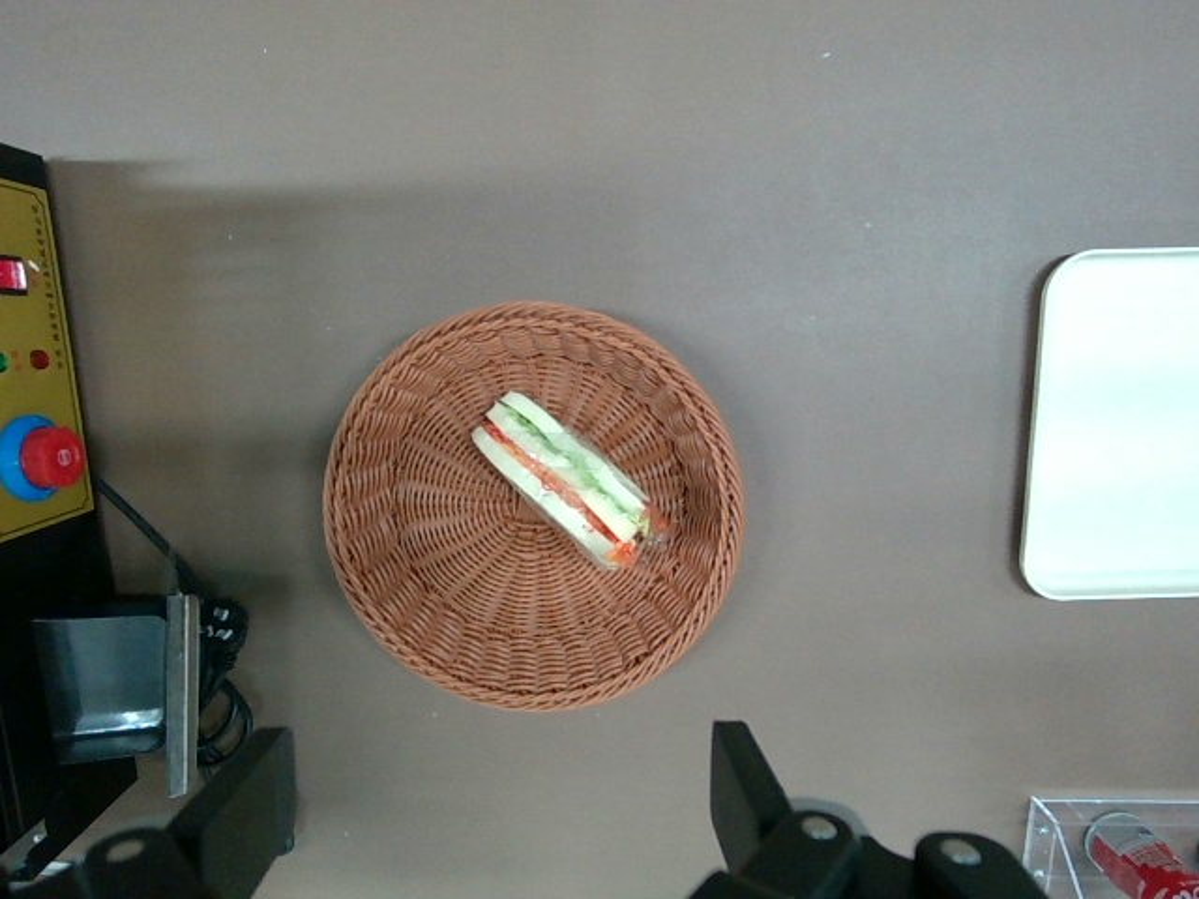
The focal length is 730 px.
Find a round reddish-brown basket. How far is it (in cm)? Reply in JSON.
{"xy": [431, 562], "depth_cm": 55.4}
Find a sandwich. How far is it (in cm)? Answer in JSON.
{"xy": [574, 478], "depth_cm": 45.5}
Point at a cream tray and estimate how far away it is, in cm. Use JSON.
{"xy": [1117, 424], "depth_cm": 54.6}
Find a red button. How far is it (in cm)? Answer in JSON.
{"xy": [38, 456], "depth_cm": 47.0}
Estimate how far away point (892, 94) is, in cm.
50.7
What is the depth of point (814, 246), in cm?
52.5
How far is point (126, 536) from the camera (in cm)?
56.4
